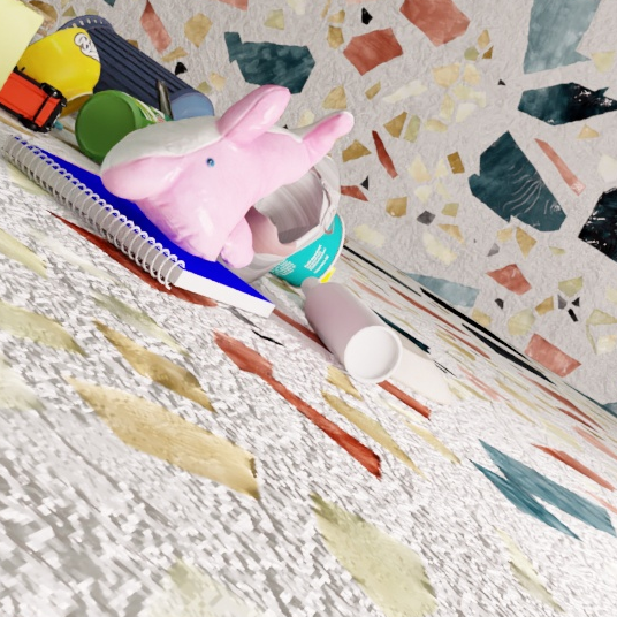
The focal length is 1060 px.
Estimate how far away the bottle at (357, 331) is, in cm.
98.0
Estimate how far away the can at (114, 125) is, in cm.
123.9
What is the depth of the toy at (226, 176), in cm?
87.8
